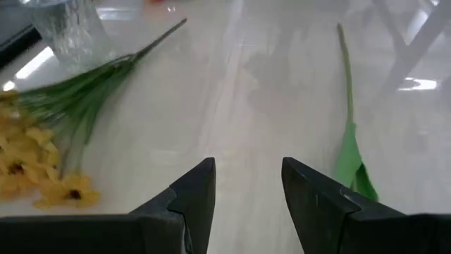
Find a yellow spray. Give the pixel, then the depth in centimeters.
x=42, y=162, 17.2 cm
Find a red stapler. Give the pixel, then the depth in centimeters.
No red stapler in view
